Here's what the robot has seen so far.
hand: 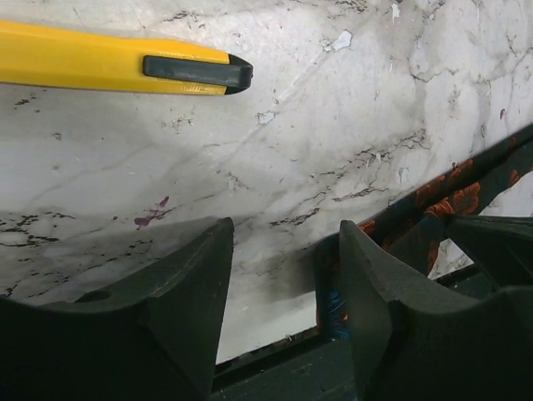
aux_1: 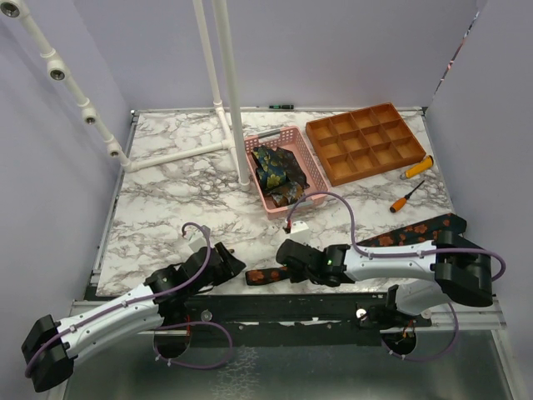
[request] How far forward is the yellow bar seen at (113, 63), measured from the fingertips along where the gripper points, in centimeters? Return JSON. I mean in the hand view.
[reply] {"answer_cm": 0.9}
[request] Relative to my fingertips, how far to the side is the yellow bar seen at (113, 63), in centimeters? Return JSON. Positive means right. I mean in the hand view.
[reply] {"right_cm": -4.6}
